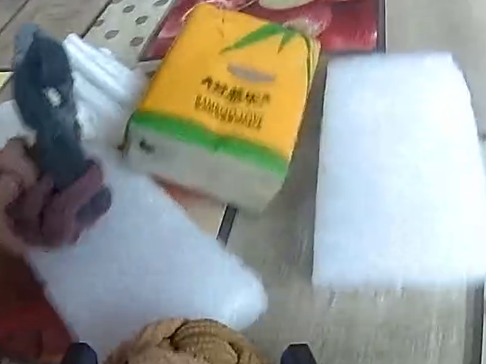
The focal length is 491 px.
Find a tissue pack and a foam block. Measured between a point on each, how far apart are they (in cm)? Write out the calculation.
Tissue pack: at (226, 98), depth: about 15.7 cm
Foam block: at (147, 264), depth: about 14.1 cm
Gap across the image: about 5.9 cm
Depth gap = 15.7 - 14.1 = 1.6 cm
Straight-line distance = sqrt(gap across the image^2 + depth gap^2) = sqrt(5.9^2 + 1.6^2) = 6.1 cm
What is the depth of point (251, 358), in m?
0.112
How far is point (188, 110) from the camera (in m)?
0.154
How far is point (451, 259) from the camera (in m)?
0.123
